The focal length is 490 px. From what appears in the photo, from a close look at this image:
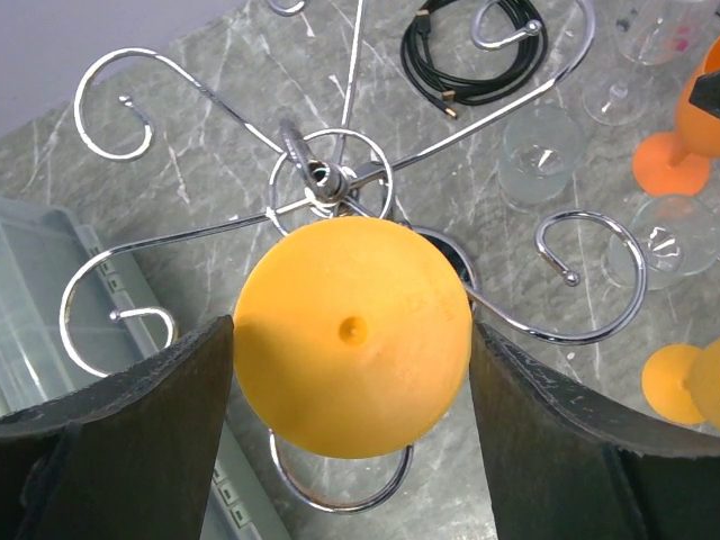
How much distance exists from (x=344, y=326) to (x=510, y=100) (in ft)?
1.550

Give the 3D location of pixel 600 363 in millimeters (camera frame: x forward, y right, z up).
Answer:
(470, 237, -93)

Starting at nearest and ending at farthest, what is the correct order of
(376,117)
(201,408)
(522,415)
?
(522,415), (201,408), (376,117)

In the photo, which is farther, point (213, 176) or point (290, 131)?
point (213, 176)

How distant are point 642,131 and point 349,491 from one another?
0.487 meters

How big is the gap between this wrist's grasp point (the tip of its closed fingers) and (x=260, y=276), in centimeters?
3.3

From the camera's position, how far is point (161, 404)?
0.308 feet

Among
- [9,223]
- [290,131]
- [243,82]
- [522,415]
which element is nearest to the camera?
[522,415]

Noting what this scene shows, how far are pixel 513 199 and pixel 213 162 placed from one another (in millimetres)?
358

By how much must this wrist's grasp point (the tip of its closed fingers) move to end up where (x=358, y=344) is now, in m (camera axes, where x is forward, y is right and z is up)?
(0.000, 0.001, -0.004)

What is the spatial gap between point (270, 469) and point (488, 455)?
44.3cm

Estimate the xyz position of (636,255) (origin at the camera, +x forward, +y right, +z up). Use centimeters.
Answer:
(17.3, 10.1, 0.5)

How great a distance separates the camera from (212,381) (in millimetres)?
123

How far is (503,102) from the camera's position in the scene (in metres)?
0.540

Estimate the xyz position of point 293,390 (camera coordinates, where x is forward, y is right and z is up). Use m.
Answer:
(0.148, -0.020, -0.037)

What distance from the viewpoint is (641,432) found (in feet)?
0.217

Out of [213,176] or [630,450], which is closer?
[630,450]

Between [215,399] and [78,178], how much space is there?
0.624 m

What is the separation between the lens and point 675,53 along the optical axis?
0.403m

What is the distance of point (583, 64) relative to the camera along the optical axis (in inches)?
20.89

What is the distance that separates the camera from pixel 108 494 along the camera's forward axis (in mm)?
76

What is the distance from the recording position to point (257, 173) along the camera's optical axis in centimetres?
58.4

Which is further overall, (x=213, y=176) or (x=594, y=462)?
(x=213, y=176)

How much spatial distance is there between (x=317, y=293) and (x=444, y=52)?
504 mm

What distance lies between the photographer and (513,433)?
10.1cm

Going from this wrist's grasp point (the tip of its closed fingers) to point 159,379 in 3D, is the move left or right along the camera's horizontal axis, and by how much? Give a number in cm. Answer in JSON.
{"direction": "left", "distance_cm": 3.8}

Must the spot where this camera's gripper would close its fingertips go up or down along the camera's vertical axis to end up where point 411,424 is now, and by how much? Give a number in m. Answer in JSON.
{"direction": "down", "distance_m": 0.027}
